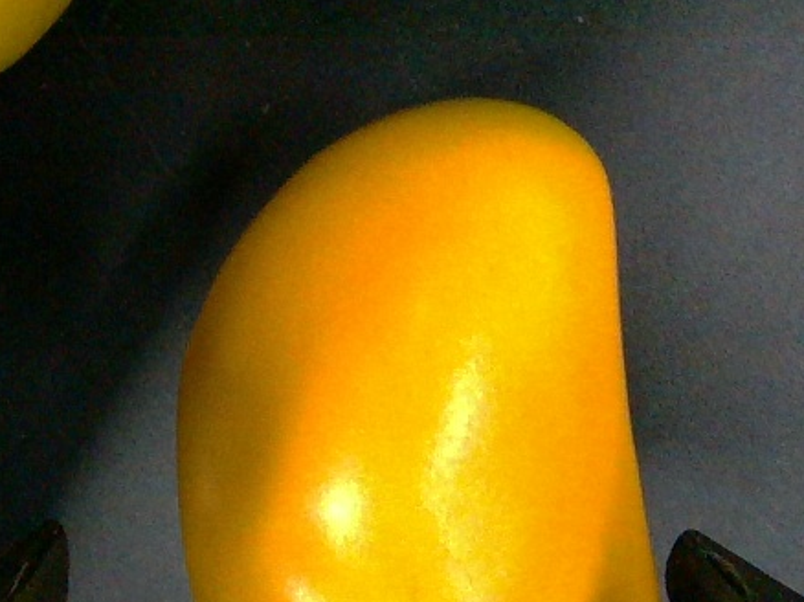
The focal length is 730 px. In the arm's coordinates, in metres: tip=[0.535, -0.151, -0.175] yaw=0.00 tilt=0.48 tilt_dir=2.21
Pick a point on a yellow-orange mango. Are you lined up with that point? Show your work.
Yellow-orange mango: pixel (424, 474)
Going straight down, the gripper lands at: (364, 552)
Offset right in the picture ≈ 0.010 m
Offset up in the picture ≈ 0.017 m
Picture right, in the arm's axes = (cos(yaw), sin(yaw)) = (cos(0.00), sin(0.00)) = (1.000, 0.000)
Picture up, in the arm's axes = (-sin(yaw), cos(yaw)) = (0.000, 1.000)
Move = offset right × picture right + offset up × picture up = 0.010 × (1.000, 0.000) + 0.017 × (0.000, 1.000) = (0.010, 0.017) m
Target = tip + move = (0.535, -0.151) + (0.010, 0.017) = (0.545, -0.134) m
Distance to move = √(0.010² + 0.017²) = 0.01972 m
Lined up (within 0.02 m)? 0.01972 < 0.02, so yes
